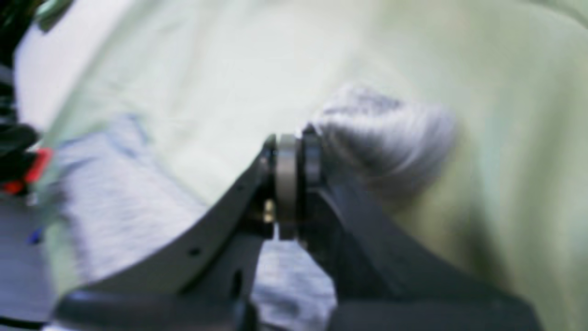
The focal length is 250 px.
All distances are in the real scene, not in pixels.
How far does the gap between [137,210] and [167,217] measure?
0.154ft

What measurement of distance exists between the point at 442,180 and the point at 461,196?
0.042 ft

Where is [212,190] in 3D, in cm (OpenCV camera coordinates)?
(-7.1, 2.1, 21.8)

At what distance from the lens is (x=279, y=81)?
0.229 meters

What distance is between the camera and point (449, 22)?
175 mm

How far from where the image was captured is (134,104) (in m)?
0.328

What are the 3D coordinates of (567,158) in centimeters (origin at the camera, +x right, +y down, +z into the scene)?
(13.4, -0.3, 12.2)

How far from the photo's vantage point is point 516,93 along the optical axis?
5.59 inches

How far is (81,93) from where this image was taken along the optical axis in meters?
0.425

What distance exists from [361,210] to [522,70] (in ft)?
0.492

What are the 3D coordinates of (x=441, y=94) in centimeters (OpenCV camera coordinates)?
(9.4, -4.6, 16.1)

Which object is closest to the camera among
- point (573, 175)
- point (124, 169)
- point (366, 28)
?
point (573, 175)

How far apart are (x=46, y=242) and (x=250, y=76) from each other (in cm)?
32.7

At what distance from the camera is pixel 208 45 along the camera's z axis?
0.975 ft

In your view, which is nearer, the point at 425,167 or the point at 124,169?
the point at 425,167

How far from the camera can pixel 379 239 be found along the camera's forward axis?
62 mm

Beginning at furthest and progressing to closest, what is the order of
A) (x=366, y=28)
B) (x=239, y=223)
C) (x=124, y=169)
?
1. (x=124, y=169)
2. (x=366, y=28)
3. (x=239, y=223)

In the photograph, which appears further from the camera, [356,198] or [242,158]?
[242,158]

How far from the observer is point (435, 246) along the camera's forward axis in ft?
0.444

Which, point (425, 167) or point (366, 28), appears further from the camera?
point (366, 28)

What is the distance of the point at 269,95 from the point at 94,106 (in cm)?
32.3

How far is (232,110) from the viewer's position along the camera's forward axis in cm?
24.3

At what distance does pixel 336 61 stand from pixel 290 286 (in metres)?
0.174
